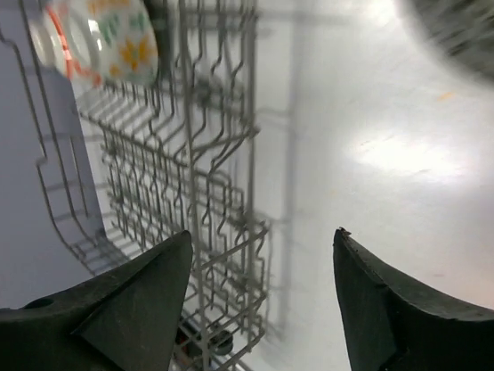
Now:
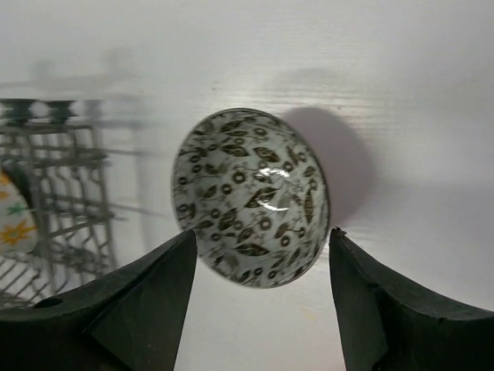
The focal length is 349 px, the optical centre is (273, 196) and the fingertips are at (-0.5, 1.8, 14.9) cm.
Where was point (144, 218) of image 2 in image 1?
[299, 25]
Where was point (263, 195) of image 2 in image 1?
out of view
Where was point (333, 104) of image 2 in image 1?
out of view
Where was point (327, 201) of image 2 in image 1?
out of view
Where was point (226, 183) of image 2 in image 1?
out of view
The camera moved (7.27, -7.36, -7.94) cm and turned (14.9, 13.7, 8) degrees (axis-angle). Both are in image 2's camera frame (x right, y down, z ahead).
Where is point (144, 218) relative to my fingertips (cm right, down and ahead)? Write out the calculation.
Match in image 1: (299, 25)
Lens distortion: small
With the camera's turn undone = (299, 25) rotated by (-14.9, -13.7, -8) degrees = (200, 129)
Parallax in y = 129 - 218 = -89 px
Pixels from centre = 129 - 196 = -67 px
Depth = (focal length * move down - pixels from centre * move ahead) / parallax = (349 * (-7.36) - (-67) * (-7.94)) / (-89) = (-2568.64 - 531.98) / (-89) = -3100.62 / (-89) = 34.8 cm
Right of the camera = (x - centre x) * depth / focal length = (144 - 273) * 34.8 / 349 = -12.9 cm
Down from the camera = (y - centre y) * depth / focal length = (218 - 196) * 34.8 / 349 = 2.2 cm
From the fingertips = (right, down, depth) - fingertips = (-12.9, 2.2, 34.8) - (-0.5, 1.8, 14.9) = (-12.4, 0.4, 19.9) cm
Would closing now pinch that exact spot? no
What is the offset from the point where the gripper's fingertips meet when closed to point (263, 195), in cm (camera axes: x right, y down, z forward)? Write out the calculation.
Match in image 1: out of view, so can't triangulate
Depth ~ 27.0 cm
Right of the camera = (x - centre x) * depth / focal length = (263 - 273) * 27.0 / 349 = -0.8 cm
Down from the camera = (y - centre y) * depth / focal length = (195 - 196) * 27.0 / 349 = -0.1 cm
From the fingertips = (right, down, depth) - fingertips = (-0.8, -0.1, 27.0) - (-0.5, 1.8, 14.9) = (-0.3, -1.9, 12.1) cm
Would closing now pinch that exact spot? no
